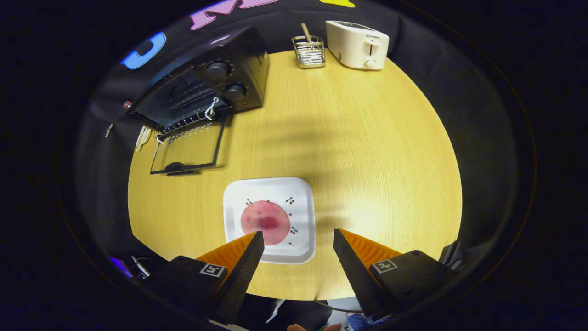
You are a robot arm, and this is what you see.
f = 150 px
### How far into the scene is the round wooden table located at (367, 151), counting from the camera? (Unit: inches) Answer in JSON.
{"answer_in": 9.2}

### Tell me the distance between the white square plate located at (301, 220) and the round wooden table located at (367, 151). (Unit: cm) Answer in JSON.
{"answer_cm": 17.0}

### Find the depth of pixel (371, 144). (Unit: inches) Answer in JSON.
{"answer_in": 9.2}

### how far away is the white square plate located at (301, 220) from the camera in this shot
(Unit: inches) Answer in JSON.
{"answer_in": 8.7}

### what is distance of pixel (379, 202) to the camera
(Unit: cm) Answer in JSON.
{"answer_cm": 21.1}

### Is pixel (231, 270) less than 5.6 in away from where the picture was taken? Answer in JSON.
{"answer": true}

